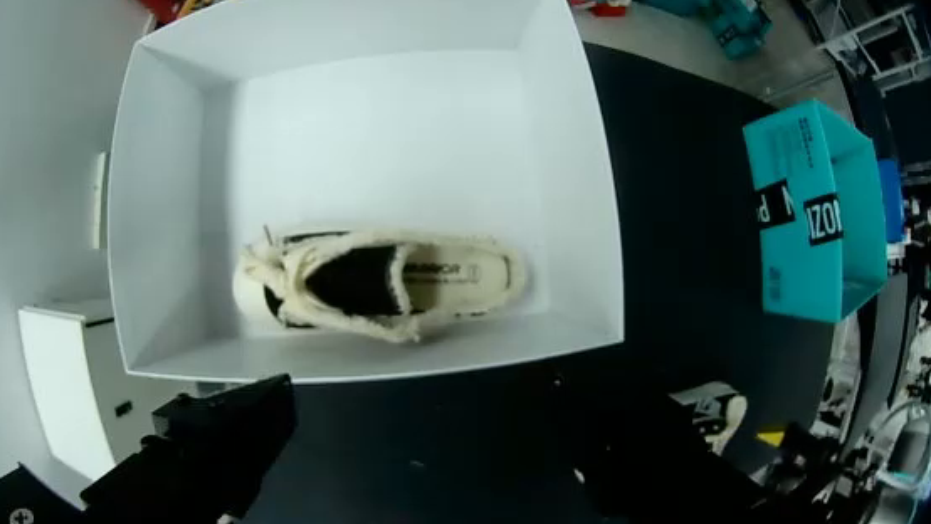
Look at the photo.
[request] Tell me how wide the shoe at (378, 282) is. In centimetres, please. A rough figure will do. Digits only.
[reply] 8
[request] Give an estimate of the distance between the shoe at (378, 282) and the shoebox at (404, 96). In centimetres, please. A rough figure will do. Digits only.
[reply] 20
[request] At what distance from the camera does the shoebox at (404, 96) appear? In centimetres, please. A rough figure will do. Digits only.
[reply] 34
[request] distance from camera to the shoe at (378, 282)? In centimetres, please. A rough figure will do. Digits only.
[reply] 28
